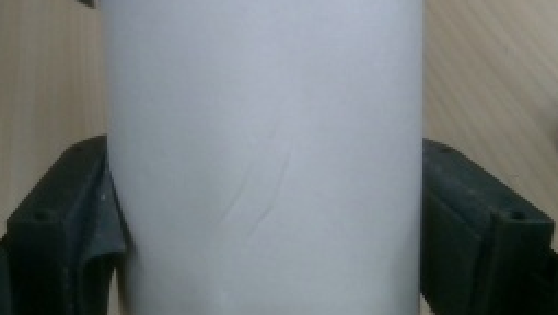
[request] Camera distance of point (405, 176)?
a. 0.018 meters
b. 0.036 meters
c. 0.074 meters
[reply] c
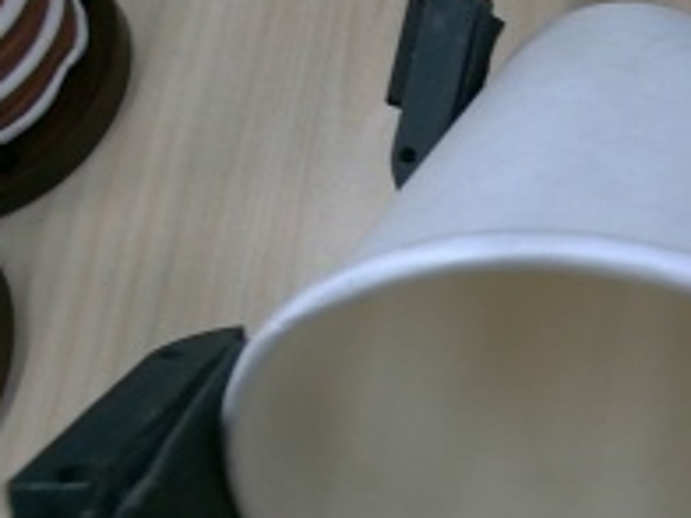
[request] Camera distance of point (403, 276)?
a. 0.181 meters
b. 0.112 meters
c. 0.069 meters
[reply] c
